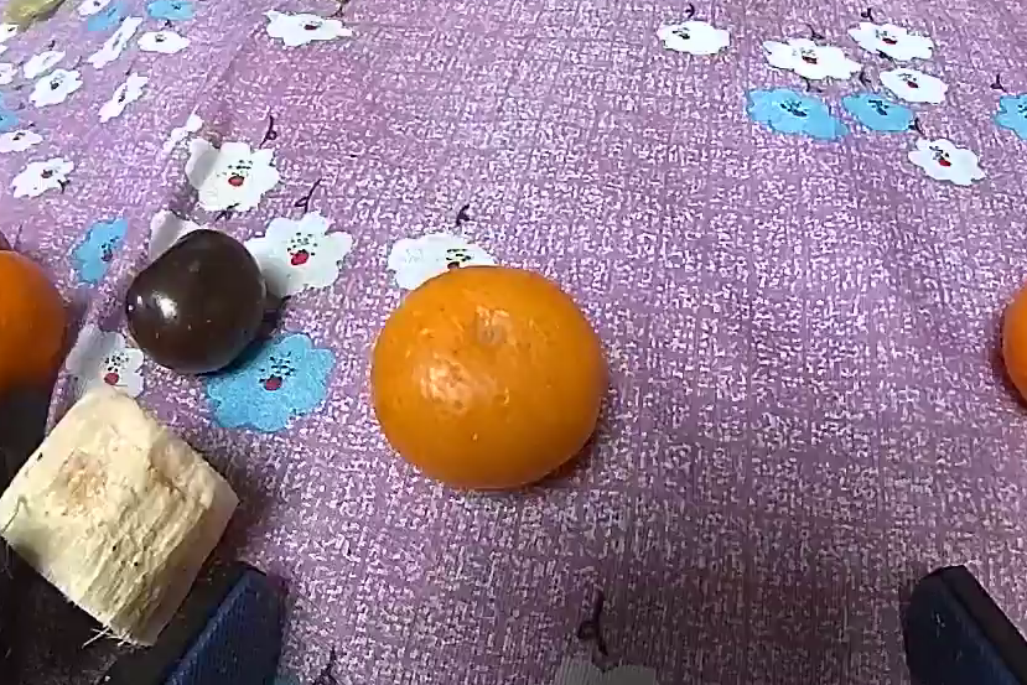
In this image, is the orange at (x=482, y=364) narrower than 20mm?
no

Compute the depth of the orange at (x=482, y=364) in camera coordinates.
10.7cm

